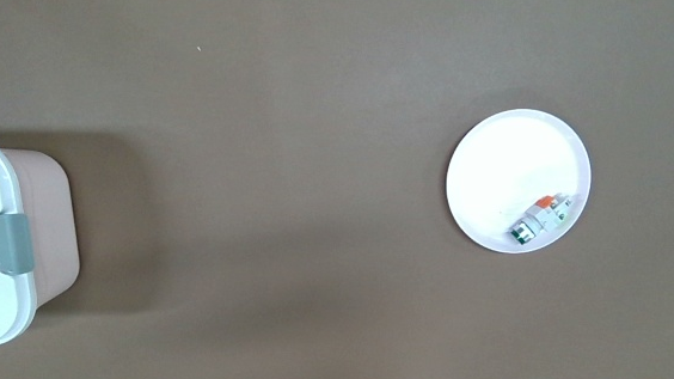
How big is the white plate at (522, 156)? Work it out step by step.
True span: about 18.5 cm
Opposite edges: (466, 233), (570, 129)
Span in the image = sqrt((570 - 466)^2 + (233 - 129)^2) = 147 px
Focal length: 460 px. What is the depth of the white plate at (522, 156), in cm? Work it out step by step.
Depth = focal length * true span / span in the image = 460 * 18.5 / 147 = 57.9 cm
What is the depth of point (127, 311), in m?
0.664
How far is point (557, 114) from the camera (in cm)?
59.1
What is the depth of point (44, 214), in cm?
55.2
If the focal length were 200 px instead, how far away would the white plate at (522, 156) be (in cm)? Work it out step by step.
Depth = focal length * true span / span in the image = 200 * 18.5 / 147 = 25.2 cm
